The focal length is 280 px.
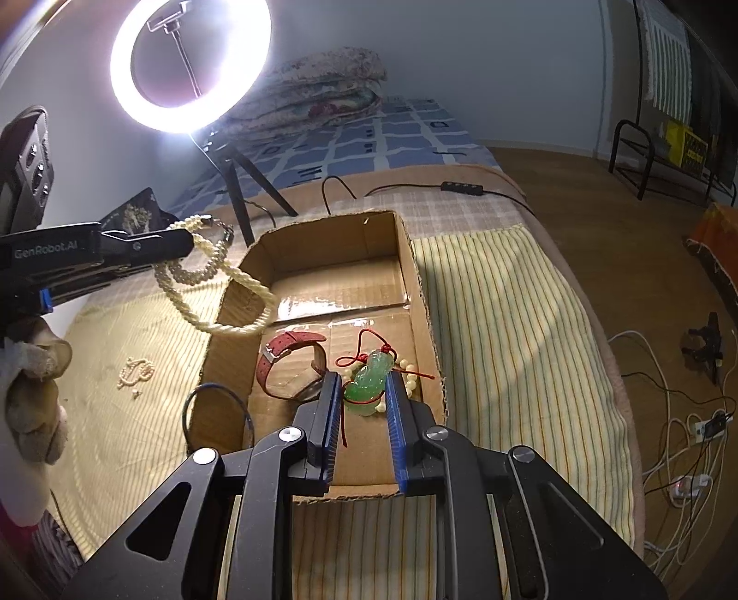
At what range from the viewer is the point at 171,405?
0.252m

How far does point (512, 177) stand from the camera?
43.64 inches

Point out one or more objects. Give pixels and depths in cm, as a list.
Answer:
- wooden floor (600, 222): 81.8 cm

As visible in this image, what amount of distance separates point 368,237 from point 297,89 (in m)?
0.933

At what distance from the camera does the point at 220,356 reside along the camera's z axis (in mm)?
222

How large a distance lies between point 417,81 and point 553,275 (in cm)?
144.5

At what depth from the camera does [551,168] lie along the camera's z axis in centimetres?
114.0

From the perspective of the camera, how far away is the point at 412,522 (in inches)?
6.08

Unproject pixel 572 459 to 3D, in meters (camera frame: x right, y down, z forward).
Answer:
(0.164, 0.119, 0.152)

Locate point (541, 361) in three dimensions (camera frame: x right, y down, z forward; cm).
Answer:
(15.6, 4.7, 20.9)

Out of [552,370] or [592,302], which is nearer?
[552,370]

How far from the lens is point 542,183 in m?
1.053

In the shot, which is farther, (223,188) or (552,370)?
(223,188)

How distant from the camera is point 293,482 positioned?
0.205 ft

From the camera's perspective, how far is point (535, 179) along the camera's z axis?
107.9 cm

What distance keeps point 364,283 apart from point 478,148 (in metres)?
0.540

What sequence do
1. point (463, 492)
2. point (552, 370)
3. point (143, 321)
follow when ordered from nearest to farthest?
point (463, 492) → point (552, 370) → point (143, 321)

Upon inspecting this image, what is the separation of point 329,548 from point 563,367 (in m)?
0.241
